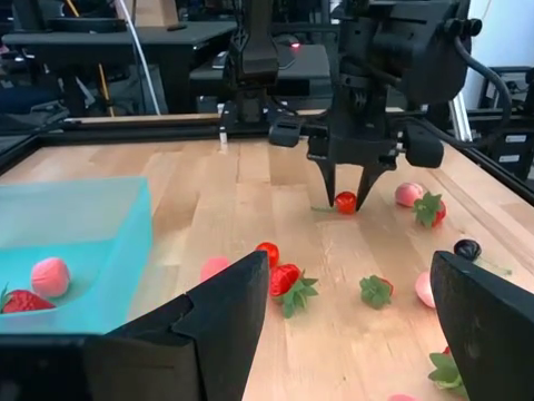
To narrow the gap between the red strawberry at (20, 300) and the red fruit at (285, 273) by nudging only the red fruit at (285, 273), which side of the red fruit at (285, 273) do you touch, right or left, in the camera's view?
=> right
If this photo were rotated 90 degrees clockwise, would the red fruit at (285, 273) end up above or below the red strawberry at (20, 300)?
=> below
